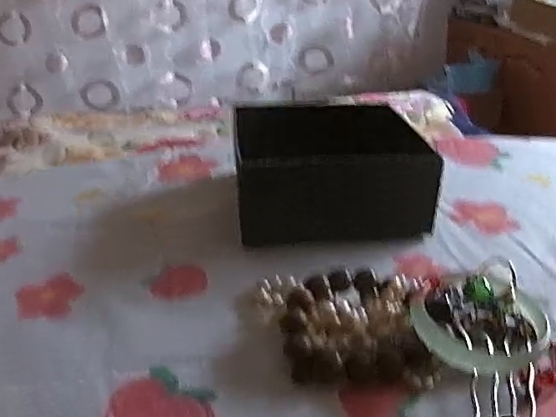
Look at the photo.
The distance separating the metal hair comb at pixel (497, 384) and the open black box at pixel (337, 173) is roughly 0.150 m.
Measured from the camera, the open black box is 0.296 m away.
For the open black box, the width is 0.125 m.
